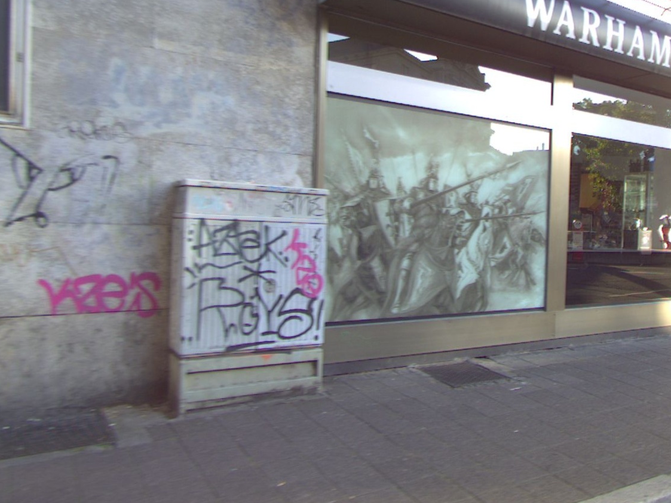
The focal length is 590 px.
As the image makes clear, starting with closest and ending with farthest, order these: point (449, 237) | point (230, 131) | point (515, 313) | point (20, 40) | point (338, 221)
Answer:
point (20, 40)
point (230, 131)
point (338, 221)
point (449, 237)
point (515, 313)

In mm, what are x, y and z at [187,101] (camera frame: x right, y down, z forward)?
(-1094, -1088, 4524)

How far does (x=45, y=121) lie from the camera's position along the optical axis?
4099 millimetres

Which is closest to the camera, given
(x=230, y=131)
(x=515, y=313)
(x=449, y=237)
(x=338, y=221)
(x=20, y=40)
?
(x=20, y=40)

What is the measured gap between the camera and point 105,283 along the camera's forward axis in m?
4.35

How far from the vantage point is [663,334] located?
7273 mm

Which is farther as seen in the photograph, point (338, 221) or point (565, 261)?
point (565, 261)

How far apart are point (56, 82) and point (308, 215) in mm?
1924

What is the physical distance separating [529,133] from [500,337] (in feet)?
7.06

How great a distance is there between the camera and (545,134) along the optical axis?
6.34 m

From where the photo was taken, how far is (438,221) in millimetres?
5757

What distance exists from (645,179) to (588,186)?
15.6ft

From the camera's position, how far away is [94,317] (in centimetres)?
433

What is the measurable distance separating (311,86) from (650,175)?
6.03 meters

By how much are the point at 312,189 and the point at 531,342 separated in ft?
10.6

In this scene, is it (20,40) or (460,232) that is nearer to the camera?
(20,40)

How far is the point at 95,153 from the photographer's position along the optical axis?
4.28m

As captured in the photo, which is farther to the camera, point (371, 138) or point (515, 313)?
point (515, 313)

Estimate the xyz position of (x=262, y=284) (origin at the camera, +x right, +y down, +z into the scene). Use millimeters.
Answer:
(-544, 233, 4536)

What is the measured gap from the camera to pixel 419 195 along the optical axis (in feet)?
18.5

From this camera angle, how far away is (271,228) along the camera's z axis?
4551 mm

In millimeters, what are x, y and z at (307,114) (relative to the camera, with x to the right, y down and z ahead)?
(-224, -1096, 4932)

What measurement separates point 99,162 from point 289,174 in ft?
4.71
